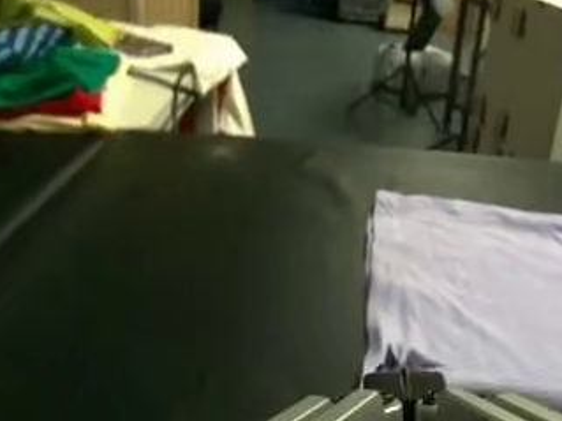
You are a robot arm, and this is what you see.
Please identify which of the point at [548, 83] and the point at [115, 229] is nearest the camera.
the point at [115, 229]
What's the range from the camera to the point at [20, 212], in centimeters? No need to be exact. Write numbers in words.
fifty centimetres
Which object, the point at [404, 88] or the point at [488, 148], has more distance to the camera?
the point at [404, 88]
For this image, determine the depth of the point at [457, 53]. Measure in centimeters. No need to be exact. Write numbers in words.
three hundred thirty centimetres
what depth is the point at [443, 148] at
Measure in centimeters. No need to be exact. Write numbers in words.
two hundred seventy-seven centimetres
